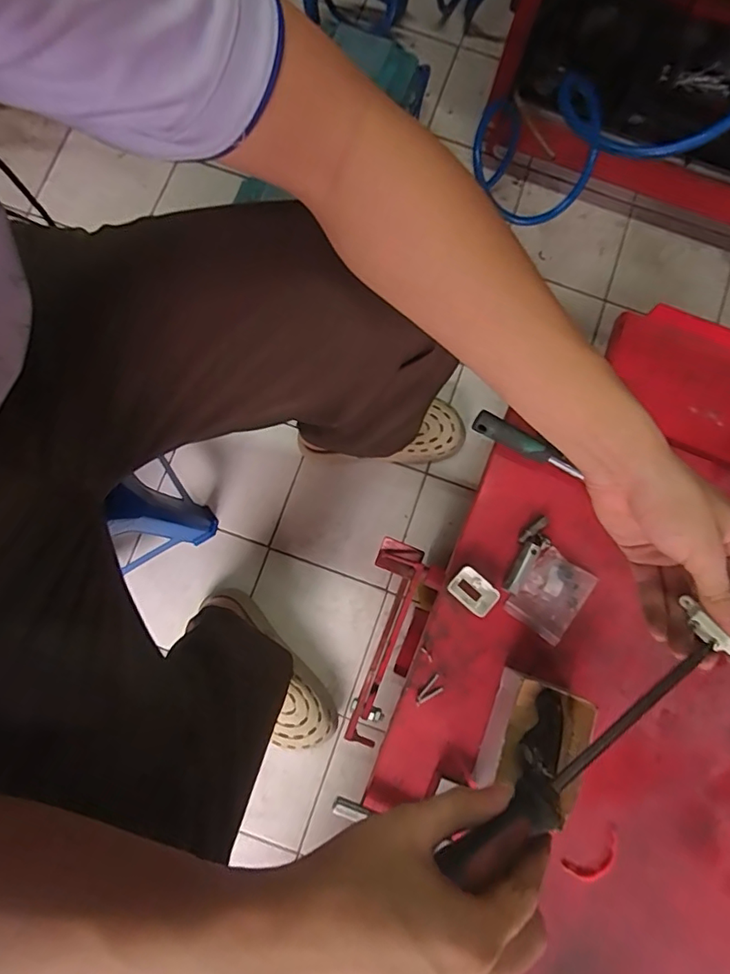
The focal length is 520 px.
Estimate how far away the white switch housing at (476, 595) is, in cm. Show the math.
Edges: (455, 574), (492, 608)
Actual size ≈ 6.3 cm
Size in the image = √((492 - 455)² + (608 - 574)²) = 50 px
Depth = focal length × actual size / size in the image = 520 × 6.3 / 50 = 65.5 cm
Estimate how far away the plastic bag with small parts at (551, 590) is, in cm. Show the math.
Edges: (574, 564), (531, 629)
Actual size ≈ 9.8 cm
Size in the image = √((574 - 531)² + (629 - 564)²) = 78 px
Depth = focal length × actual size / size in the image = 520 × 9.8 / 78 = 65.3 cm
